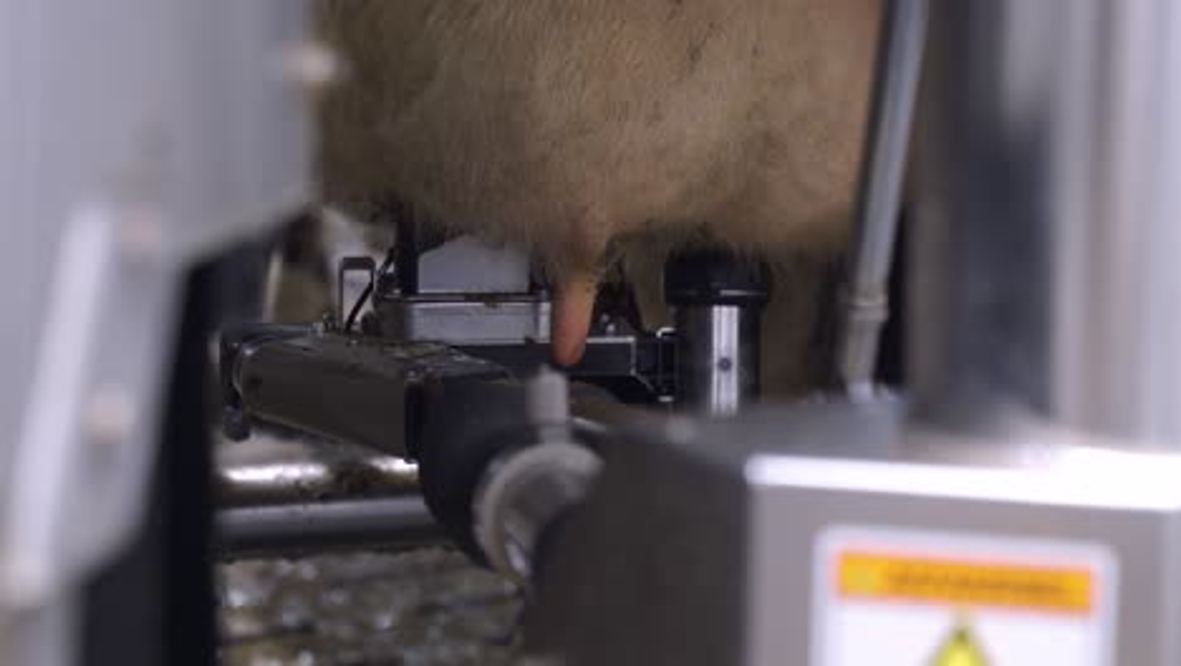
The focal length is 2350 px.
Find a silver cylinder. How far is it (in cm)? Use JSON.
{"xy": [717, 356], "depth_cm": 180.6}
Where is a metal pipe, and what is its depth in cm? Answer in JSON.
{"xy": [326, 528], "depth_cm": 212.2}
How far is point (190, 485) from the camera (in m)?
1.18
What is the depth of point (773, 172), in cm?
162.4
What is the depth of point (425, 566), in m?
2.38
